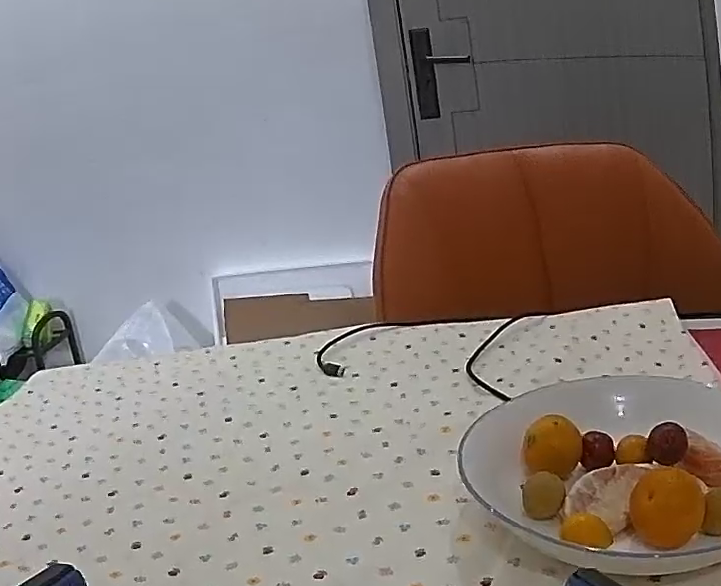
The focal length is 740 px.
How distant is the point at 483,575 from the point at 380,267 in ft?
1.555

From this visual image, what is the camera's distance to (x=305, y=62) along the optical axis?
182.2cm

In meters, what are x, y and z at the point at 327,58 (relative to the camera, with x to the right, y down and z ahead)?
(-0.077, -0.596, 1.816)

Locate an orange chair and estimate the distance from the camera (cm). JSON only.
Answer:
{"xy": [548, 237], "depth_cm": 89.4}

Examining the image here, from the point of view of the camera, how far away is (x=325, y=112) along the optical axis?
1.853 meters

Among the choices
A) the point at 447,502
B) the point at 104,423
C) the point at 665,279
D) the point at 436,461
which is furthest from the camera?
the point at 665,279

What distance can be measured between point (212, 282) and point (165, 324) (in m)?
0.198

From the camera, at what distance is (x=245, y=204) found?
6.353 feet

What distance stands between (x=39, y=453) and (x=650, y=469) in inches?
18.47

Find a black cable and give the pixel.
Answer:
(472, 367)

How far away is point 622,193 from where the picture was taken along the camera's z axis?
88.2cm

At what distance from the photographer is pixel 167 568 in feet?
1.284

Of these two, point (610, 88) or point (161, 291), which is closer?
point (610, 88)

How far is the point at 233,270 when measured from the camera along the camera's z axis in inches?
78.27

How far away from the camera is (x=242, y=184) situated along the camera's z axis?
6.316ft

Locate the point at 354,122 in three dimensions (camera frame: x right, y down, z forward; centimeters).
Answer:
(-1.2, -43.6, 185.5)

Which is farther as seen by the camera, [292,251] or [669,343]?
[292,251]

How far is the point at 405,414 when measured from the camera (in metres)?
0.548

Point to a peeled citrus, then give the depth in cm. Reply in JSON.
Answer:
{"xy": [603, 490], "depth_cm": 37.4}

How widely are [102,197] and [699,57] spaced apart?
163.0cm

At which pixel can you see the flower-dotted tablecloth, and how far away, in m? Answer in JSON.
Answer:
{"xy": [221, 495], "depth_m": 0.469}
